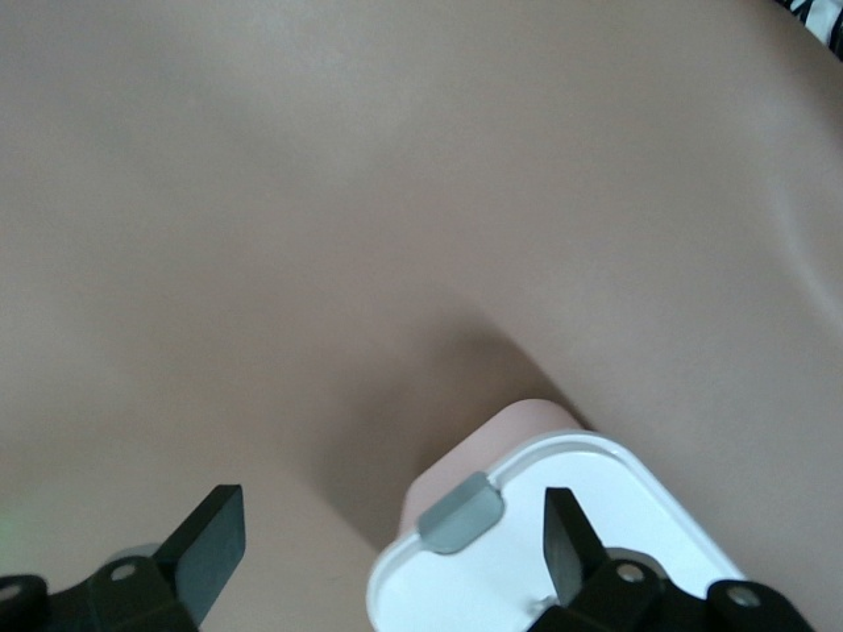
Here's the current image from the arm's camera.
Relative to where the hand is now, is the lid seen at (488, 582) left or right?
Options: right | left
right
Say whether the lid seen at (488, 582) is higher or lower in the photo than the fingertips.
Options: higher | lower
lower
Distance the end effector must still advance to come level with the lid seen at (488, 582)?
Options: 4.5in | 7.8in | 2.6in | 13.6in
7.8in
